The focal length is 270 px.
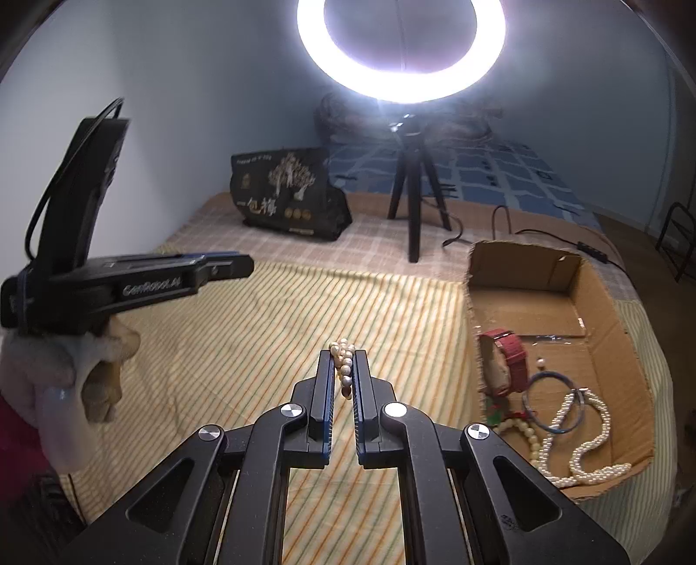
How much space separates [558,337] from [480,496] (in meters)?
0.269

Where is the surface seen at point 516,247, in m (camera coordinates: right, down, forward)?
(0.199, -0.047, 0.257)

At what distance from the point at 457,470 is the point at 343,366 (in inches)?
2.68

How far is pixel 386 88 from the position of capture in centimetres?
26.7

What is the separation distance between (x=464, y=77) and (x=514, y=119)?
1323mm

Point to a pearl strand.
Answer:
[344,359]

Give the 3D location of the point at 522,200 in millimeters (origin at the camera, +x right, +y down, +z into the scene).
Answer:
(436, -215, 515)

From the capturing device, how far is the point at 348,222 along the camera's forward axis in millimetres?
452

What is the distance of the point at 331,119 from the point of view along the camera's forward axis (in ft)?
3.203

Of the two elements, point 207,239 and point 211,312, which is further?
point 207,239

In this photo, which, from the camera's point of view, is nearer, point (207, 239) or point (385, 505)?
point (385, 505)

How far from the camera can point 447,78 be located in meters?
0.232

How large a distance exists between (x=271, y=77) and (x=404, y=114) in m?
0.731

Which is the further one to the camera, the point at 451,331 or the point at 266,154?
the point at 266,154

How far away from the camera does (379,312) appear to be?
0.967ft

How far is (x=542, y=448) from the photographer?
5.58 inches

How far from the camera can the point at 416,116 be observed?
0.295m

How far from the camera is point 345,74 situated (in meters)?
0.264
